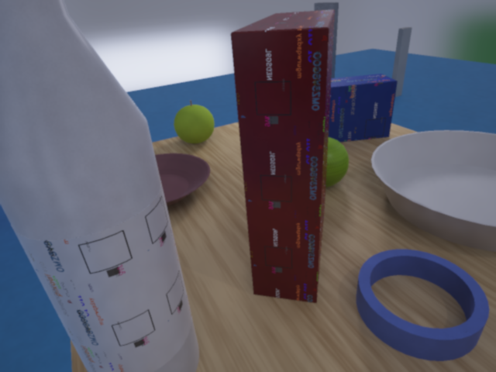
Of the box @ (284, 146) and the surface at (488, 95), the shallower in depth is the box @ (284, 146).
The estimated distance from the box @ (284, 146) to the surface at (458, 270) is 19 cm.
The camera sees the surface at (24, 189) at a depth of 14 cm.
